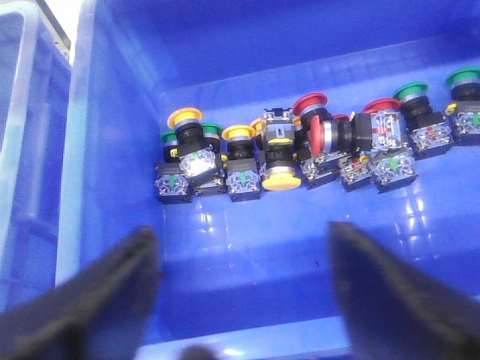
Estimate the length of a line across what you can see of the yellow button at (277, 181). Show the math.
True size ≈ 3.6 cm
Opposite edges: (263, 181), (301, 181)
Apparent size = 301 - 263 = 38 px
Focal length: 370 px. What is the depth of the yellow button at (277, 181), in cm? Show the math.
Depth = focal length × true size / apparent size = 370 × 3.6 / 38 = 35.1 cm
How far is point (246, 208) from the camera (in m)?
0.40
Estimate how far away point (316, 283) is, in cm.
35.8
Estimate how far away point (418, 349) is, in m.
0.07
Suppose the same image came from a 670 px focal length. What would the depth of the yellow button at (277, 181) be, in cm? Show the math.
Depth = focal length × true size / apparent size = 670 × 3.6 / 38 = 63.5 cm
